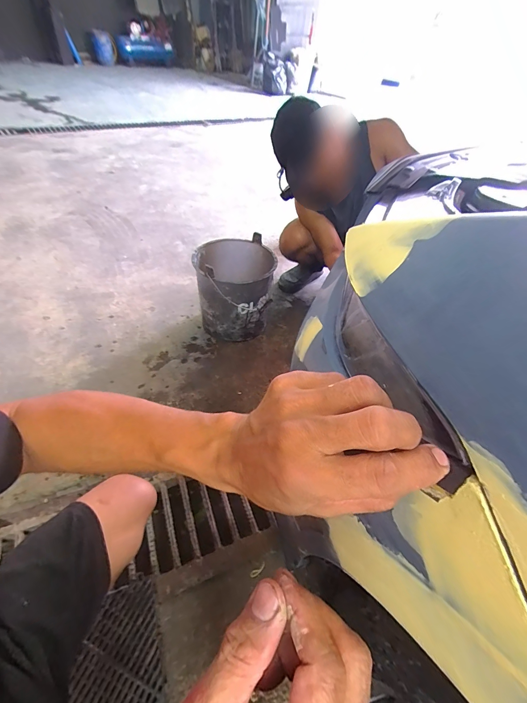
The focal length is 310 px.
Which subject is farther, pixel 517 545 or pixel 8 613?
pixel 8 613

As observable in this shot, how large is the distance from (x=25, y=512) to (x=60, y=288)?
1.024 meters

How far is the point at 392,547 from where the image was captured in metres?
0.233

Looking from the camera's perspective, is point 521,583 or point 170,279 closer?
point 521,583

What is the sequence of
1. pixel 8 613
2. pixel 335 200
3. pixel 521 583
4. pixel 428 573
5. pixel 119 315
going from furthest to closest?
pixel 119 315 > pixel 335 200 > pixel 8 613 > pixel 428 573 > pixel 521 583

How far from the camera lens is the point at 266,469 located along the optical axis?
18.4 cm

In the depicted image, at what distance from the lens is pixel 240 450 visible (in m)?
0.220

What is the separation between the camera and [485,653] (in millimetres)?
167

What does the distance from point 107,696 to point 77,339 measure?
102.2cm

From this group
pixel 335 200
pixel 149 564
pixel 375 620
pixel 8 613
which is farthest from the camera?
pixel 335 200

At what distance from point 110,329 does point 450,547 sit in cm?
133.5

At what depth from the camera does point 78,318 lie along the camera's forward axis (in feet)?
4.300

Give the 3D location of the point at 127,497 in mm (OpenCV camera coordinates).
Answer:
(-252, 271, 581)

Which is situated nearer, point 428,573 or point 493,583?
point 493,583

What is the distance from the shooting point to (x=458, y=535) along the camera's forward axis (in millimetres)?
182

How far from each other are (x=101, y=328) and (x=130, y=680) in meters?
1.052

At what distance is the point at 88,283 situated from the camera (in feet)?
4.887

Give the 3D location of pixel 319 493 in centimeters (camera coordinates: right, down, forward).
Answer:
(2.9, 7.5, 16.4)

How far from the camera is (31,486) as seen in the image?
84.6 centimetres

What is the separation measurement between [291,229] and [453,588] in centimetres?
115.9

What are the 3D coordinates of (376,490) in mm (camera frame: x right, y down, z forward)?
(57, 70, 157)

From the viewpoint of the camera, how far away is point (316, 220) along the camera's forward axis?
1.162 m

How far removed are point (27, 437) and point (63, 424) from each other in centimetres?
3.2
